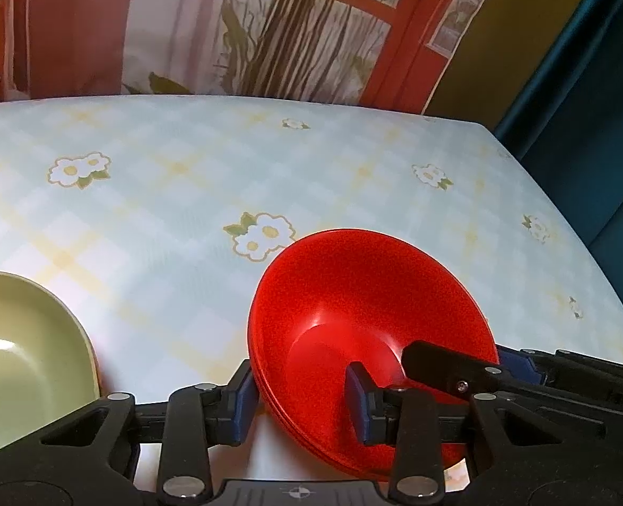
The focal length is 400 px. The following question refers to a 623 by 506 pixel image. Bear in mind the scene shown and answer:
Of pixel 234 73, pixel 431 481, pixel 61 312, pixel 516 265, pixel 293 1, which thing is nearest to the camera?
pixel 431 481

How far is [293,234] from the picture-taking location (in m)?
0.261

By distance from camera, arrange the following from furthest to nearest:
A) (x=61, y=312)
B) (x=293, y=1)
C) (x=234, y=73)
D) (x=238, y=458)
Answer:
(x=234, y=73) → (x=293, y=1) → (x=238, y=458) → (x=61, y=312)

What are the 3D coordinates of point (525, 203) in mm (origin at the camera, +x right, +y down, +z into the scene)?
(253, -61, 420)

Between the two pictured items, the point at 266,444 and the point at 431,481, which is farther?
the point at 266,444

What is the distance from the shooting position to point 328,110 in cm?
40.4

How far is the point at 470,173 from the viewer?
0.413 m

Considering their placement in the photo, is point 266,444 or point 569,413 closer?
point 569,413

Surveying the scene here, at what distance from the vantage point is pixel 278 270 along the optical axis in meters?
0.165

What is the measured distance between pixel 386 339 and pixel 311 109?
27.7cm

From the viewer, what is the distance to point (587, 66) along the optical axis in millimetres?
457

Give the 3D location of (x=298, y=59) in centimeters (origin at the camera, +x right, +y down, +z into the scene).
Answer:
(-1.4, -22.2, 41.7)

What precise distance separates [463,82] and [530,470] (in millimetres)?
564

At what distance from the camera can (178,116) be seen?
31.2cm

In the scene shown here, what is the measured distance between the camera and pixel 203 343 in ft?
0.627

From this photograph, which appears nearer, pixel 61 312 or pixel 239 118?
pixel 61 312

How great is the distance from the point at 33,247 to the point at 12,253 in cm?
1.4

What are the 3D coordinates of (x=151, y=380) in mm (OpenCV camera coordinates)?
(-75, 59, 169)

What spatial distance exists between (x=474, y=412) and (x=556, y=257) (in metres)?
0.359

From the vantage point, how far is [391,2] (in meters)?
0.378

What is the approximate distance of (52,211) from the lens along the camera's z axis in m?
0.209

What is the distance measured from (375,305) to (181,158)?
0.582ft

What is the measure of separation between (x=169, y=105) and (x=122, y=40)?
0.115 meters
